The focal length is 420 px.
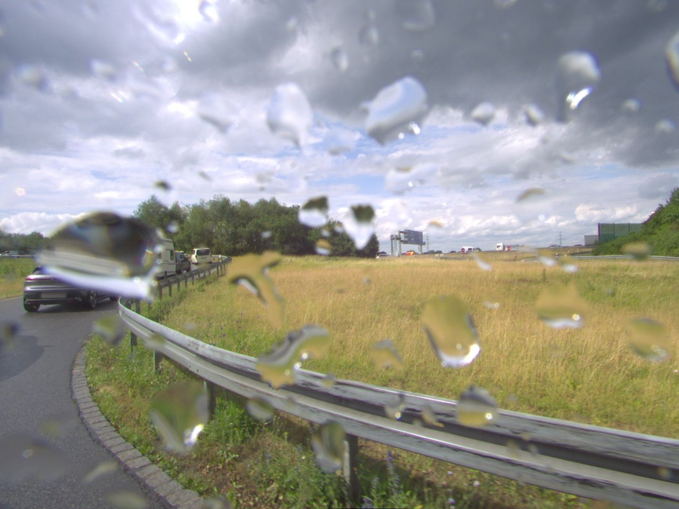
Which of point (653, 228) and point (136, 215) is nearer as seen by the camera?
point (653, 228)

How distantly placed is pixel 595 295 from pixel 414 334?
13154 millimetres

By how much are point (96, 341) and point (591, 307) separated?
1648 cm

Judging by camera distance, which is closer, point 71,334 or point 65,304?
point 71,334

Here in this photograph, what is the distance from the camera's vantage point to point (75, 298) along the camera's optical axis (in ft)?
42.4

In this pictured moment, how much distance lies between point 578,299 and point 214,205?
73.0 m

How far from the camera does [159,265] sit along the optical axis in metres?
25.6

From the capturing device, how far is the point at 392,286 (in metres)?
20.9

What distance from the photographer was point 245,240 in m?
76.4

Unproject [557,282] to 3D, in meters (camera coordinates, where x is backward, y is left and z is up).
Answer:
(-22.42, -12.13, -1.50)

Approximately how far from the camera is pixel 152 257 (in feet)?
80.0

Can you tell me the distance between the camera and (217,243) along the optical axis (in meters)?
75.3

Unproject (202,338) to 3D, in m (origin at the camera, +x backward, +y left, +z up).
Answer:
(-7.88, 2.52, -1.49)

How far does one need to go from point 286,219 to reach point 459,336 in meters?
67.7

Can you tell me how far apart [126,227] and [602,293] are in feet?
270

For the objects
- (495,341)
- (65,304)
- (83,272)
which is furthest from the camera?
(65,304)

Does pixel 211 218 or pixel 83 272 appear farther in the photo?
pixel 211 218

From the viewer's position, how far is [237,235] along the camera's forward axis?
76.6 metres

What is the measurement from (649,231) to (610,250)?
9914mm

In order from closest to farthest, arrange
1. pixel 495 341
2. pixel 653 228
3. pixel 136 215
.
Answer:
1. pixel 495 341
2. pixel 653 228
3. pixel 136 215

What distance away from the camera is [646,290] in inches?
747

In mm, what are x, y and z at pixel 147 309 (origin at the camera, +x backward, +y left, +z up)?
(-12495, 5568, -1544)

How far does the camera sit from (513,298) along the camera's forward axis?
18087 millimetres
